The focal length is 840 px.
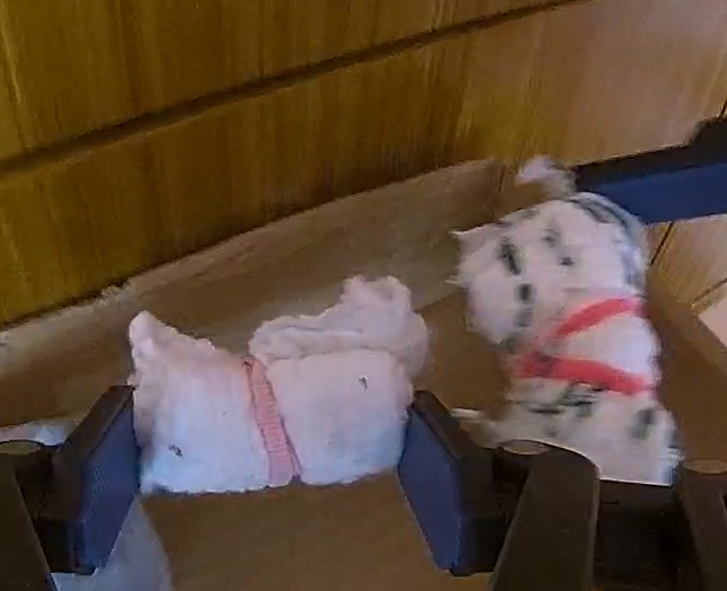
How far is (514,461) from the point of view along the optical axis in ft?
0.347

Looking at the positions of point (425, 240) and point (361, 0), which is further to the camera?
point (425, 240)

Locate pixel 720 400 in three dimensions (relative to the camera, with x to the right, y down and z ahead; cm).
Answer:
(10.4, 3.2, 22.8)

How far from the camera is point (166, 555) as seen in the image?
7.13 inches

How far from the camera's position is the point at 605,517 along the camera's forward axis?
9.8 centimetres

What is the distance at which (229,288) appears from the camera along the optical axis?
0.666ft

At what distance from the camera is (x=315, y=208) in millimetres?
204

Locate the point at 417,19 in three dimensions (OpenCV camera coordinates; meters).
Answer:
(0.013, -0.062, 0.185)

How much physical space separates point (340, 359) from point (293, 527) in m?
0.068

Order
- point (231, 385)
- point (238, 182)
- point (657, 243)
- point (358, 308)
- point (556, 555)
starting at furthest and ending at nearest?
point (657, 243)
point (238, 182)
point (358, 308)
point (231, 385)
point (556, 555)

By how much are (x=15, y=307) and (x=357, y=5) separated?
0.335 feet

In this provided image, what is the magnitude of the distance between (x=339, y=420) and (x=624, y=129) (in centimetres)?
19.1

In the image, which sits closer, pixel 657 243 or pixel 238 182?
pixel 238 182

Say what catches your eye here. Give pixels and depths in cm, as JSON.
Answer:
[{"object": "cardboard box", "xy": [315, 566], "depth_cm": 18.6}]

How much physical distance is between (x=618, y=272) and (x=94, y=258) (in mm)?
114

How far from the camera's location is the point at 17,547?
0.078 meters

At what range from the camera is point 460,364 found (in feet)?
0.743

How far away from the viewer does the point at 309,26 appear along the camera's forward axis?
0.169m
